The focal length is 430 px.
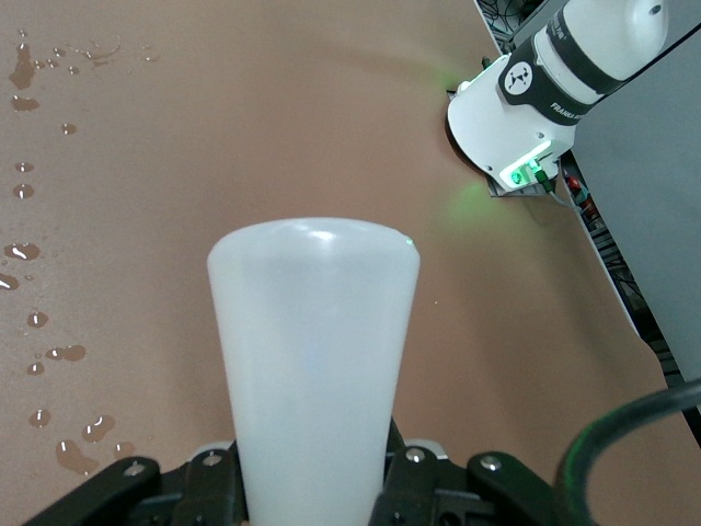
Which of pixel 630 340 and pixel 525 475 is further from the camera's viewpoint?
pixel 630 340

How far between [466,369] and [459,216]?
0.20 meters

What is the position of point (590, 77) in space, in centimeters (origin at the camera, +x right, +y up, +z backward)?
(26.3, 20.8, -46.5)

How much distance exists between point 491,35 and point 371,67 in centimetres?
37.1

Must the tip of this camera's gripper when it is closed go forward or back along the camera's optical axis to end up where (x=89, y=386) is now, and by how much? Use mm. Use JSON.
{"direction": "forward", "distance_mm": 119}

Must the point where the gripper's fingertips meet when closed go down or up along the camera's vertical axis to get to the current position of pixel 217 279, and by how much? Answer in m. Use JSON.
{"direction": "up", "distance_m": 0.055}

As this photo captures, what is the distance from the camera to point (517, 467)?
107mm

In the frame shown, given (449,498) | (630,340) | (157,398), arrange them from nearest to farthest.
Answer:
(449,498) < (157,398) < (630,340)

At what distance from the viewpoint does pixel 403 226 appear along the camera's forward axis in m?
0.49

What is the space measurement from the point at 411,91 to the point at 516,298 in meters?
0.32

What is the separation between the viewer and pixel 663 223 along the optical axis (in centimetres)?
111.3

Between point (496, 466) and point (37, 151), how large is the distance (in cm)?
38.0

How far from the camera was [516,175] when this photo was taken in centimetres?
60.3

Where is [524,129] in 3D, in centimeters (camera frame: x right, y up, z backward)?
(21.6, 17.1, -53.3)

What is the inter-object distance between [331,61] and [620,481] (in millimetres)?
623

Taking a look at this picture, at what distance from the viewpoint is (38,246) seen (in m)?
0.30

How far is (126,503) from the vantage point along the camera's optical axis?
101 mm

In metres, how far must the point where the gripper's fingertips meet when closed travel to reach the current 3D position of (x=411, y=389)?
0.26

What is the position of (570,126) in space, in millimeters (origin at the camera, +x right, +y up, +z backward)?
(276, 176, -535)

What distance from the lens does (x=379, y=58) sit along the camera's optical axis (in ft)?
1.95

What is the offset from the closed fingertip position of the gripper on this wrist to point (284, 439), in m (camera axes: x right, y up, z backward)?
(-0.009, 0.010, 0.045)

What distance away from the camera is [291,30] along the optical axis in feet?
1.73

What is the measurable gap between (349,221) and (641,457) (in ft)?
1.99

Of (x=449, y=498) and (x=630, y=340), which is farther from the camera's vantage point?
(x=630, y=340)

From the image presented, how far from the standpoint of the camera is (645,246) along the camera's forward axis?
1.15 metres

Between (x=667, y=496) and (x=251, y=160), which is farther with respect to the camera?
(x=667, y=496)

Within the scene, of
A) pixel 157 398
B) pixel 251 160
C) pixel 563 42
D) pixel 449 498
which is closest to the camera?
pixel 449 498
